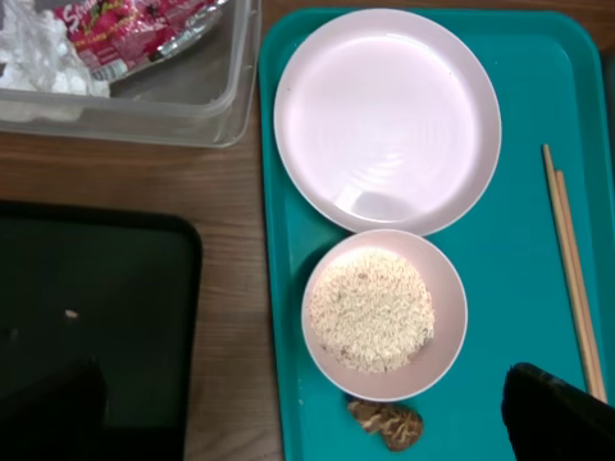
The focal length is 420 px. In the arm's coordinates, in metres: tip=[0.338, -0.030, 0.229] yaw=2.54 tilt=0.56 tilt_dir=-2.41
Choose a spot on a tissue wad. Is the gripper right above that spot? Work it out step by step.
Tissue wad: pixel (30, 51)
Going straight down, the gripper lands at: (259, 300)
Offset right in the image: about -0.156 m
Offset up in the image: about 0.163 m
Image right, in the arm's axes = (cos(yaw), sin(yaw)) = (cos(2.54), sin(2.54)) = (-0.824, 0.566)
Image up, in the arm's axes = (-sin(yaw), cos(yaw)) = (-0.566, -0.824)
Move = offset right * image right + offset up * image up = -0.156 * (-0.824, 0.566) + 0.163 * (-0.566, -0.824) = (0.036, -0.223) m
Goal = tip + move = (0.338, -0.030) + (0.036, -0.223) = (0.374, -0.253) m
Distance to move = sqrt(0.036^2 + (-0.223)^2) = 0.226 m
Lined up (within 0.02 m)? 0.226 >= 0.02, so no
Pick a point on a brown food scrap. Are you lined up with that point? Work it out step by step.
Brown food scrap: pixel (388, 423)
Going straight down, the gripper lands at: (259, 300)
Offset right in the image: about 0.094 m
Offset up in the image: about -0.087 m
Image right, in the arm's axes = (cos(yaw), sin(yaw)) = (cos(2.54), sin(2.54)) = (-0.824, 0.566)
Image up, in the arm's axes = (-sin(yaw), cos(yaw)) = (-0.566, -0.824)
Move = offset right * image right + offset up * image up = 0.094 * (-0.824, 0.566) + (-0.087) * (-0.566, -0.824) = (-0.028, 0.125) m
Goal = tip + move = (0.338, -0.030) + (-0.028, 0.125) = (0.310, 0.095) m
Distance to move = sqrt((-0.028)^2 + 0.125^2) = 0.128 m
Lined up (within 0.02 m)? 0.128 >= 0.02, so no
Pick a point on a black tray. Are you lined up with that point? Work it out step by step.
Black tray: pixel (36, 319)
Going straight down, the gripper lands at: (259, 300)
Offset right in the image: about -0.163 m
Offset up in the image: about -0.015 m
Image right, in the arm's axes = (cos(yaw), sin(yaw)) = (cos(2.54), sin(2.54)) = (-0.824, 0.566)
Image up, in the arm's axes = (-sin(yaw), cos(yaw)) = (-0.566, -0.824)
Move = offset right * image right + offset up * image up = -0.163 * (-0.824, 0.566) + (-0.015) * (-0.566, -0.824) = (0.143, -0.080) m
Goal = tip + move = (0.338, -0.030) + (0.143, -0.080) = (0.481, -0.110) m
Distance to move = sqrt(0.143^2 + (-0.080)^2) = 0.164 m
Lined up (within 0.02 m)? 0.164 >= 0.02, so no
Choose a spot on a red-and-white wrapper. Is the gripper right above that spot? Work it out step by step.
Red-and-white wrapper: pixel (139, 26)
Going straight down, the gripper lands at: (259, 300)
Offset right in the image: about -0.090 m
Offset up in the image: about 0.191 m
Image right, in the arm's axes = (cos(yaw), sin(yaw)) = (cos(2.54), sin(2.54)) = (-0.824, 0.566)
Image up, in the arm's axes = (-sin(yaw), cos(yaw)) = (-0.566, -0.824)
Move = offset right * image right + offset up * image up = -0.090 * (-0.824, 0.566) + 0.191 * (-0.566, -0.824) = (-0.034, -0.208) m
Goal = tip + move = (0.338, -0.030) + (-0.034, -0.208) = (0.304, -0.238) m
Distance to move = sqrt((-0.034)^2 + (-0.208)^2) = 0.211 m
Lined up (within 0.02 m)? 0.211 >= 0.02, so no
